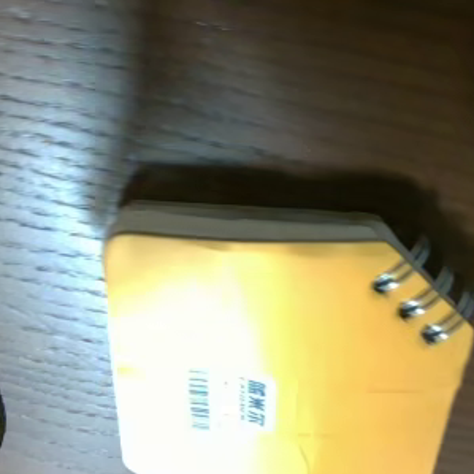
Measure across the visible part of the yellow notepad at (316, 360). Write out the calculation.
Actual size ≈ 7.9 cm
Opposite edges: (112, 348), (463, 369)
Apparent size = √((463 − 112)² + (369 − 348)²) = 352 px
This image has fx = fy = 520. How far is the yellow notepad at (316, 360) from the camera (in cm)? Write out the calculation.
Distance = focal length × actual size / apparent size = 520 × 7.9 / 352 = 11.7 cm
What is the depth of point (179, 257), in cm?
10.6
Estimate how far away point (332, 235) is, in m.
0.105
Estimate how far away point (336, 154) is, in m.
0.109
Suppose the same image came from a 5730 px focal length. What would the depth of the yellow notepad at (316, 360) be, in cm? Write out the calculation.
Distance = focal length × actual size / apparent size = 5730 × 7.9 / 352 = 128.6 cm
